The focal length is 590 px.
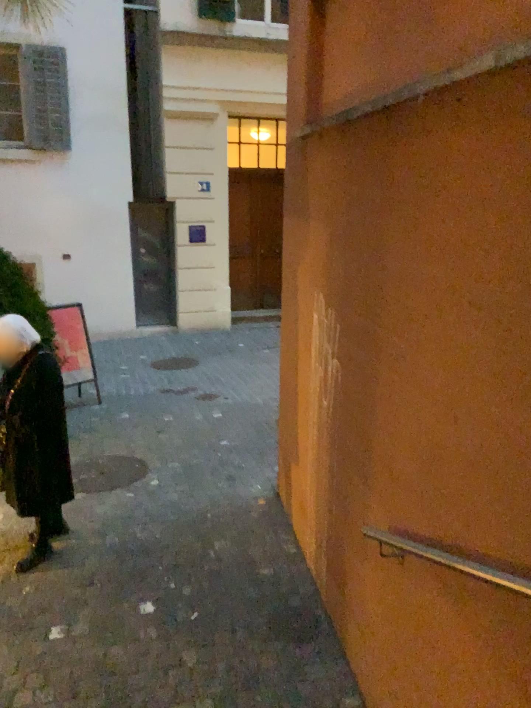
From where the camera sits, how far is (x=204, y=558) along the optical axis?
11.8 feet

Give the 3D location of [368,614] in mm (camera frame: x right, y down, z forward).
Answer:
(438, 1133, 2494)

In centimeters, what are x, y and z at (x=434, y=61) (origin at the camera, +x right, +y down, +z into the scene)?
(57, -96, 197)

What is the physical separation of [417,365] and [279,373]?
2128mm

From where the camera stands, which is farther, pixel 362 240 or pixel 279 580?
pixel 279 580

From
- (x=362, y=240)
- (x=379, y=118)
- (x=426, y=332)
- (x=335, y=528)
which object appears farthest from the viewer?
(x=335, y=528)

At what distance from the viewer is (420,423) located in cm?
194

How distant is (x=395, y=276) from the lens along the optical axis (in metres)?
2.10

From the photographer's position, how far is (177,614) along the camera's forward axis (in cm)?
312

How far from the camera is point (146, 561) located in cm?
357

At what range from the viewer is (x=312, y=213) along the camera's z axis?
318 cm

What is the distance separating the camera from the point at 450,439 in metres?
1.74

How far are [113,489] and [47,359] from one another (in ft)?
4.46

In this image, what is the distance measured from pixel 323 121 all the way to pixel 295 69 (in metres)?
0.89

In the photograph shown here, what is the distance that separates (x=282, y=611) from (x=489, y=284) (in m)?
2.31

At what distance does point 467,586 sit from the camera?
5.45 ft

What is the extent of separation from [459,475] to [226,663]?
175cm

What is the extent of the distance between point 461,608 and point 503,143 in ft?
4.18

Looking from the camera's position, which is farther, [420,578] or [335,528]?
[335,528]

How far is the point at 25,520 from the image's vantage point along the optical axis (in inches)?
153

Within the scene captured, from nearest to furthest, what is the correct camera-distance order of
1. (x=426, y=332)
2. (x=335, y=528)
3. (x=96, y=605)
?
(x=426, y=332) → (x=335, y=528) → (x=96, y=605)

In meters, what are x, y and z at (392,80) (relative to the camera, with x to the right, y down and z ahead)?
(0.49, -1.02, 2.27)
